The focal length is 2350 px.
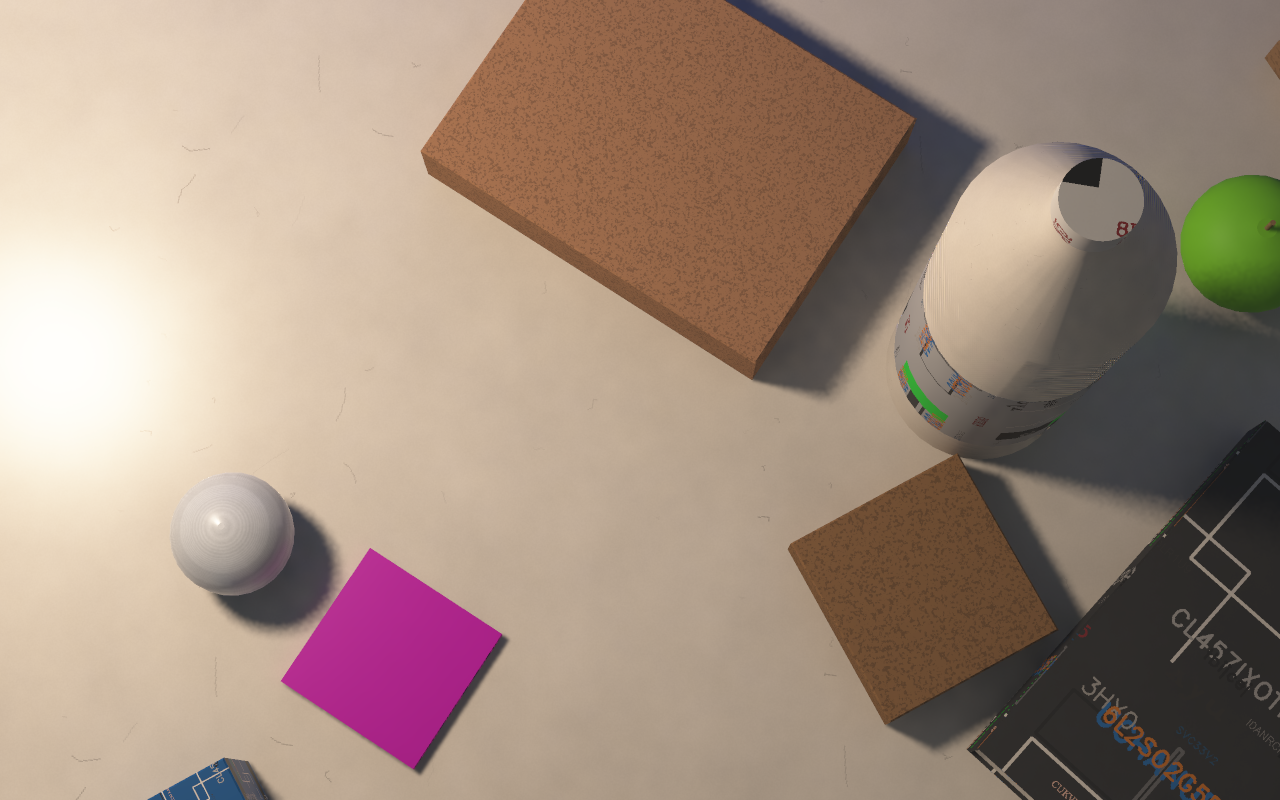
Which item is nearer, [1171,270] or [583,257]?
[1171,270]

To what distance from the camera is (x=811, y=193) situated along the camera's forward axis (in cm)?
109.9

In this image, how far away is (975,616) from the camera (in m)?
1.081

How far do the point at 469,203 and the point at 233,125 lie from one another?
12.2cm

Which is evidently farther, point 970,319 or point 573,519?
point 573,519

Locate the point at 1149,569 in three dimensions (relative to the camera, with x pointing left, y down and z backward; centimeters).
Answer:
(-23.3, 7.7, -107.5)

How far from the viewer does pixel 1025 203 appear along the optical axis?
0.858 meters

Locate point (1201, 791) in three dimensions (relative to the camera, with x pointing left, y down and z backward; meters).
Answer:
(-0.252, 0.176, -1.058)

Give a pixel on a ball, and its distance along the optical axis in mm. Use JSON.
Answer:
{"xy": [232, 533], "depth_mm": 1057}

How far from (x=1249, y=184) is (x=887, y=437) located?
8.05 inches

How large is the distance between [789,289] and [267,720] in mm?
315

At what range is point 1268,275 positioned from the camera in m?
1.079

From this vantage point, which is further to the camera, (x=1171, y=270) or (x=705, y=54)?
(x=705, y=54)

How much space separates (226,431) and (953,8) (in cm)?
41.0

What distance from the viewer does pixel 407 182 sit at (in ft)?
3.752

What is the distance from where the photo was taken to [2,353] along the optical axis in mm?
1129

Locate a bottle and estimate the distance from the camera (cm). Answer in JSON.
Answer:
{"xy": [1029, 298], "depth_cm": 86.7}

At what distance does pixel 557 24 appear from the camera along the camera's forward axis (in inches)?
43.87

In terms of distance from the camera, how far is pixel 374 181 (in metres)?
1.144
